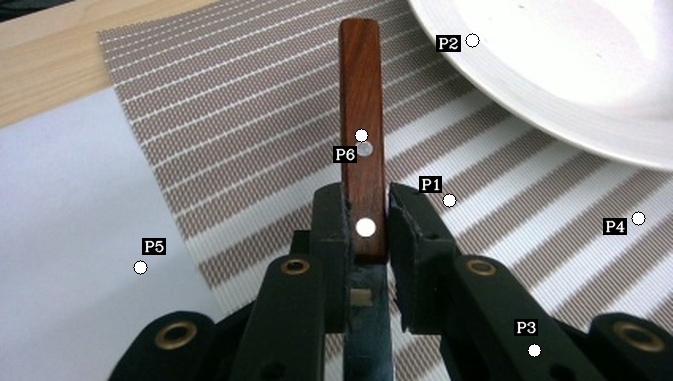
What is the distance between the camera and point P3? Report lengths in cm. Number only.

4.9

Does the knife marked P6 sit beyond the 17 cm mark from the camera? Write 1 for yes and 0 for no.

0

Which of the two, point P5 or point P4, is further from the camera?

point P4

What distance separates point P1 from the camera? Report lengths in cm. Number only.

15.5

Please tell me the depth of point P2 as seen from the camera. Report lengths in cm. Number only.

15.2

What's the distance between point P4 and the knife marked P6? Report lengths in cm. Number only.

15.0

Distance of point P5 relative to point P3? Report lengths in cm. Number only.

13.6

